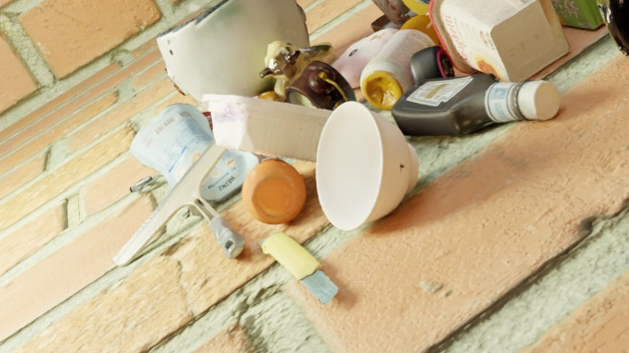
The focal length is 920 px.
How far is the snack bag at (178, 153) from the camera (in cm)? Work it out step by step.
Endpoints: (150, 120), (239, 191)
Real span ≈ 14.6 cm
Span in pixels = √((239 − 150)² + (191 − 120)²) = 114 px
Distance from the camera = focal length × real span ÷ span in pixels = 920 × 14.6 ÷ 114 = 117.8 cm
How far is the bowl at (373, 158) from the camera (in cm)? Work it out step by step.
Endpoints: (355, 101), (355, 229)
Real span ≈ 11.9 cm
Span in pixels = 229 − 101 = 128 px
Distance from the camera = focal length × real span ÷ span in pixels = 920 × 11.9 ÷ 128 = 85.5 cm
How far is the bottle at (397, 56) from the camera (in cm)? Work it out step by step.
Endpoints: (433, 27), (366, 101)
Real span ≈ 12.4 cm
Span in pixels = √((433 − 366)² + (101 − 27)²) = 100 px
Distance from the camera = focal length × real span ÷ span in pixels = 920 × 12.4 ÷ 100 = 114.1 cm
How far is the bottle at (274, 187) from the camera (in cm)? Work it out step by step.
Endpoints: (273, 158), (273, 224)
Real span ≈ 7.2 cm
Span in pixels = 224 − 158 = 66 px
Distance from the camera = focal length × real span ÷ span in pixels = 920 × 7.2 ÷ 66 = 100.4 cm
